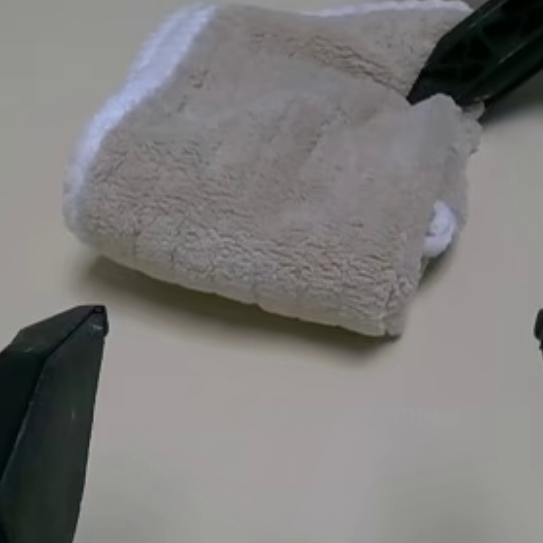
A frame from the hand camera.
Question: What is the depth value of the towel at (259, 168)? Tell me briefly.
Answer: From where the picture was taken, the towel at (259, 168) is about 25.3 centimetres away.

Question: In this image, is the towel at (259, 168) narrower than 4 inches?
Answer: no

